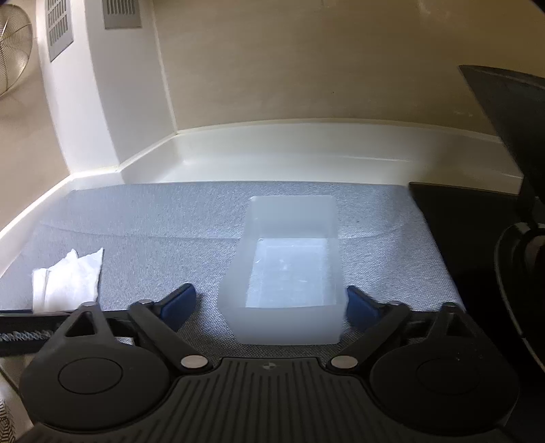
(1) Between the spot at pixel x=121, y=288 and the spot at pixel x=257, y=73, what's closest to the camera?
Solution: The spot at pixel x=121, y=288.
(2) Which is nearer in depth, the spot at pixel x=181, y=352 or the spot at pixel x=249, y=331?
Solution: The spot at pixel x=181, y=352.
(3) Need depth of the spot at pixel x=403, y=150 from the camera.
Solution: 0.317 m.
(4) I'd like to know the distance between the spot at pixel x=257, y=73 and the spot at pixel x=311, y=22.
Solution: 0.113 m.
(5) Tell me how far it is between the spot at pixel x=121, y=288 and the spot at pixel x=249, y=331.
Solution: 0.125 m.
(6) What depth would a depth sensor at the camera report for the spot at pixel x=88, y=59?
Solution: 0.218 m.
